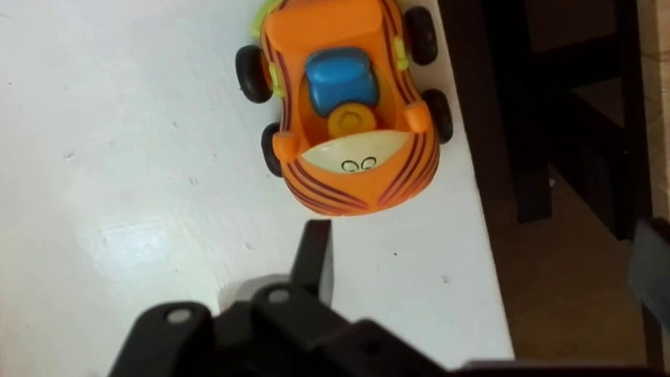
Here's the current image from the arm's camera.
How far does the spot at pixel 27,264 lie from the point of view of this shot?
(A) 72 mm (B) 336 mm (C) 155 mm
(B) 336 mm
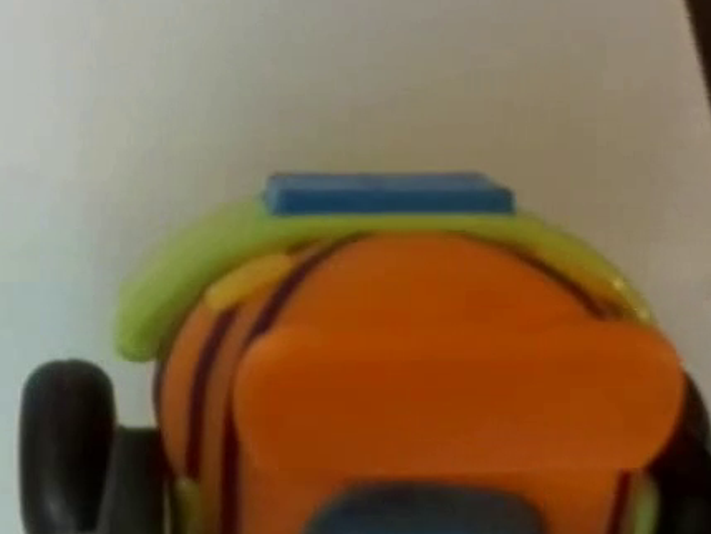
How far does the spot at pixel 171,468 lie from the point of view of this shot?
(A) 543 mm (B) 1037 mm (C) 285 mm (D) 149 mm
(D) 149 mm
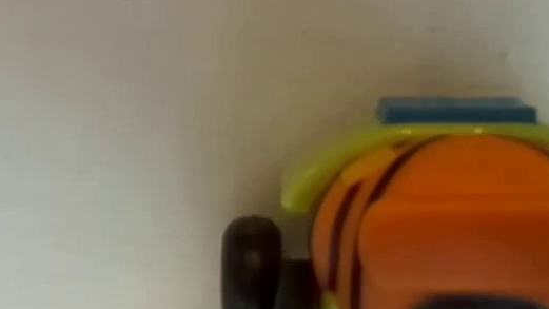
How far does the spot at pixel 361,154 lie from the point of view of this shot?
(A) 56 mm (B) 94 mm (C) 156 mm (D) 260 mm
(C) 156 mm
